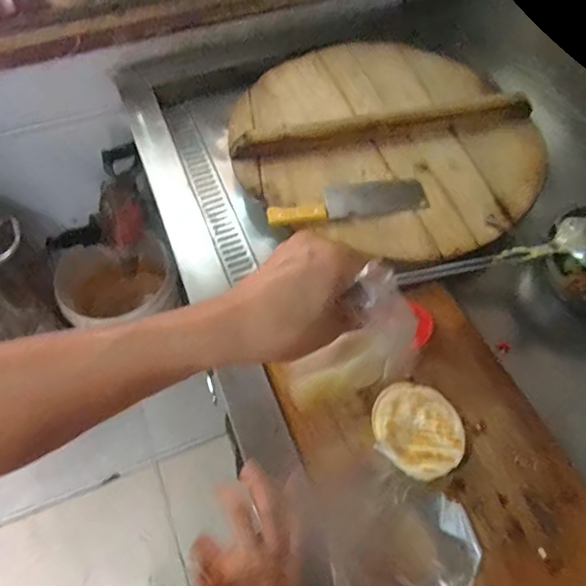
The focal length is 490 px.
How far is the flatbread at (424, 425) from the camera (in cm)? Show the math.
Edges: (418, 384), (419, 480)
Actual size ≈ 12.6 cm
Apparent size = sqrt((419 - 418)^2 + (480 - 384)^2) = 96 px
Depth = focal length * actual size / apparent size = 490 * 12.6 / 96 = 64.3 cm
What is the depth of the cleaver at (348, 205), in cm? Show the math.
Edges: (266, 211), (425, 194)
Actual size ≈ 26.5 cm
Apparent size = sqrt((425 - 266)^2 + (211 - 194)^2) = 160 px
Depth = focal length * actual size / apparent size = 490 * 26.5 / 160 = 81.2 cm
